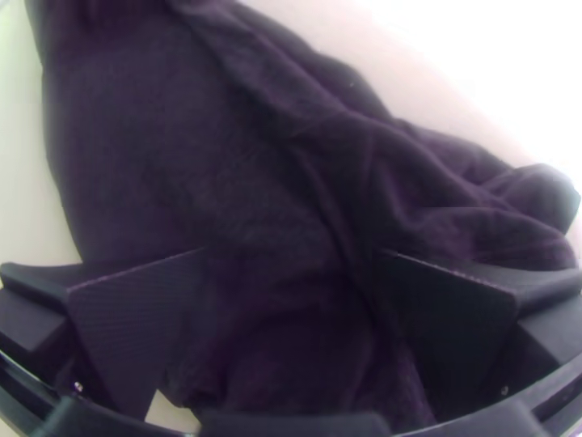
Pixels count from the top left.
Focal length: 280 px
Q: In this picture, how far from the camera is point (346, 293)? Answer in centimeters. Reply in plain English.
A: In this image, the depth of point (346, 293) is roughly 11.0 cm.
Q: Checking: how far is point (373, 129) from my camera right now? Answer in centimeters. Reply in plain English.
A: Along the camera's viewing axis, point (373, 129) is 11.2 cm out.
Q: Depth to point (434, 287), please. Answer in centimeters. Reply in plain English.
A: The estimated depth of point (434, 287) from the camera is 7.0 cm.
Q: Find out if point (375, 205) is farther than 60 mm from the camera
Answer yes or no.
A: Yes.
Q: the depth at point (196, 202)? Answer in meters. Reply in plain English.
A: The distance between the lens and point (196, 202) is 0.118 m.
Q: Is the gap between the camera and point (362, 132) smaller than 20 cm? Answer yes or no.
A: Yes.
